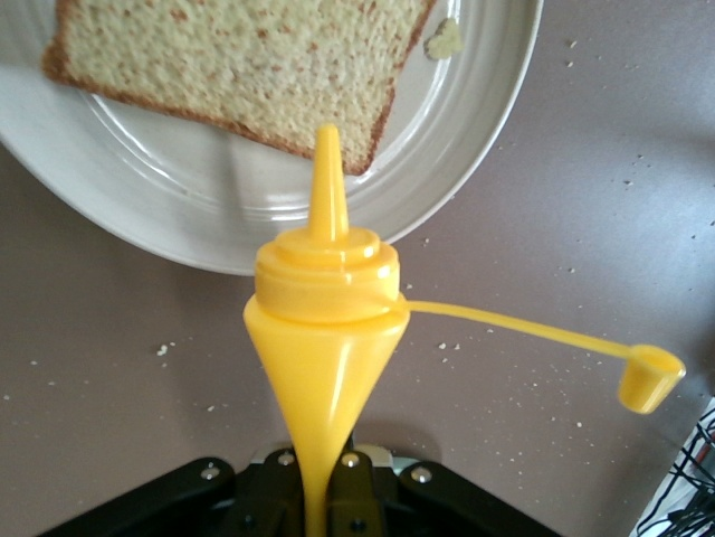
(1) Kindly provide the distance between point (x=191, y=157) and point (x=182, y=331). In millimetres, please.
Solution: 89 mm.
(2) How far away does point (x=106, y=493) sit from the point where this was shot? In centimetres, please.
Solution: 24.6 cm.
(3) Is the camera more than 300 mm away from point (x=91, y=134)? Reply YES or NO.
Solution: NO.
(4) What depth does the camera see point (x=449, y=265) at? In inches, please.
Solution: 10.2 in.
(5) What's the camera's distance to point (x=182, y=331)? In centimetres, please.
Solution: 21.4 cm.
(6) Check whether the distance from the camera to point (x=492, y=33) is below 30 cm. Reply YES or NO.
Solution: YES.
